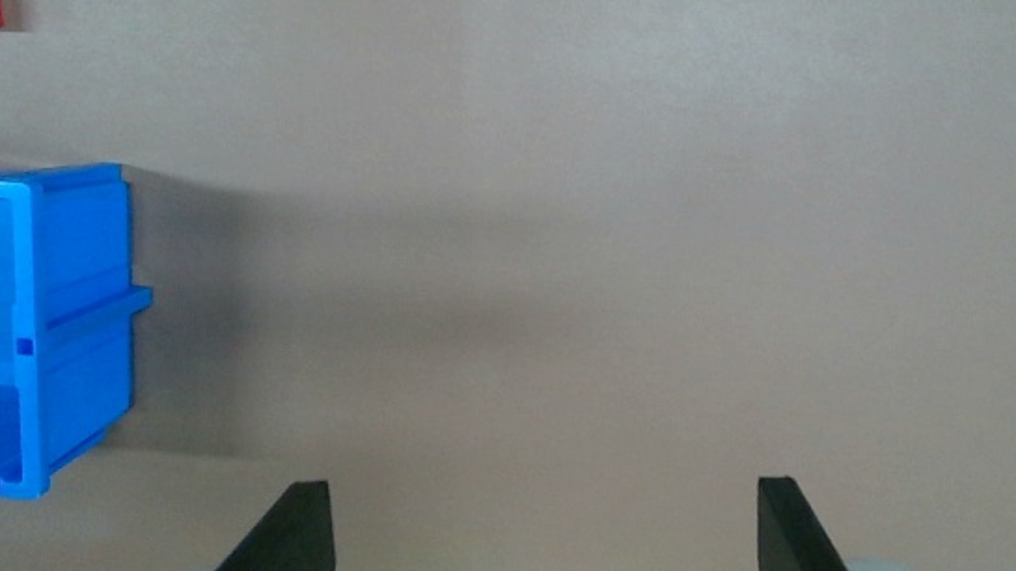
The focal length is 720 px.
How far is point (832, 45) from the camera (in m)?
0.65
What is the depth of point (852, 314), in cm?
69.7
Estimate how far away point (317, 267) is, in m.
0.68
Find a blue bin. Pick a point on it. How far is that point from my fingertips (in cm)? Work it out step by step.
Where the fingertips would meet: pixel (545, 489), depth ~ 16.4 cm
Blue bin: pixel (69, 299), depth ~ 58.1 cm
Ahead = object depth - fingertip depth = 58.1 - 16.4 = 41.7 cm
Right of the fingertips ~ -41.5 cm
Down from the fingertips ~ -0.1 cm
Straight-line distance = sqrt(ahead**2 + right**2 + down**2) = sqrt(41.7**2 + (-41.5)**2 + (-0.1)**2) = 58.8 cm
